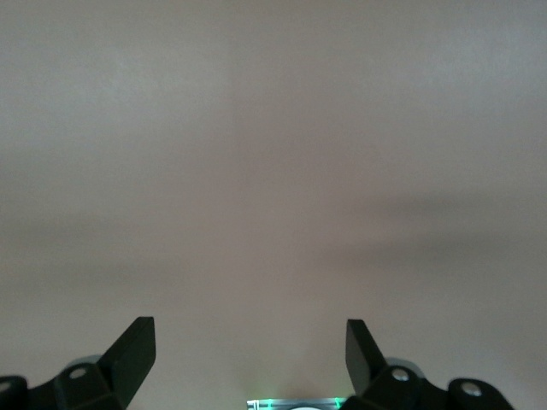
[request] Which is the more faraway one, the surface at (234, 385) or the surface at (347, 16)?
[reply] the surface at (234, 385)
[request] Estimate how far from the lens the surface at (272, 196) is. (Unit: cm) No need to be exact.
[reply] 55 centimeters
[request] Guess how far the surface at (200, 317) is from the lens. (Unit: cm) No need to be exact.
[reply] 60 centimeters
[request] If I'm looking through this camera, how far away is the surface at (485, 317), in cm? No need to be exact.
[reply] 59 centimeters
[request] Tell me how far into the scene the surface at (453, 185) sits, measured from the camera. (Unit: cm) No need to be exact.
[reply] 53 centimeters
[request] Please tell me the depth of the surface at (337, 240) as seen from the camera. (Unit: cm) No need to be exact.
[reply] 56 centimeters
